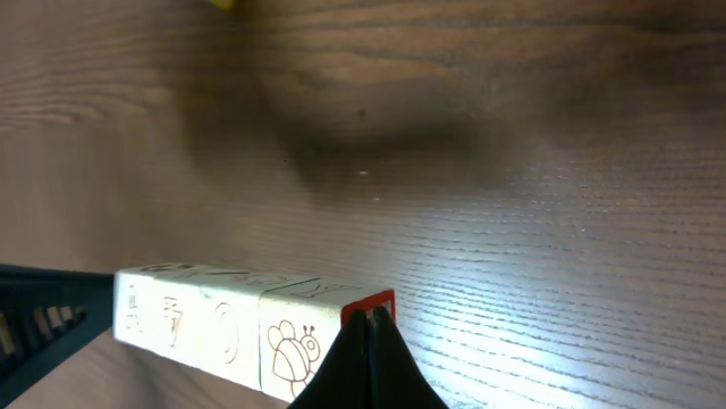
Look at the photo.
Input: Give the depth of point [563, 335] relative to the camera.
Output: Around 17.5 cm.
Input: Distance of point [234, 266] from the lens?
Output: Estimated at 28.3 cm.
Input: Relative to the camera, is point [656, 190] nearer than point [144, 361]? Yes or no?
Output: yes
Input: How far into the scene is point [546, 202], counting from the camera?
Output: About 17.3 cm from the camera.
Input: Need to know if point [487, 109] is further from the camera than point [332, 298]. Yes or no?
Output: yes
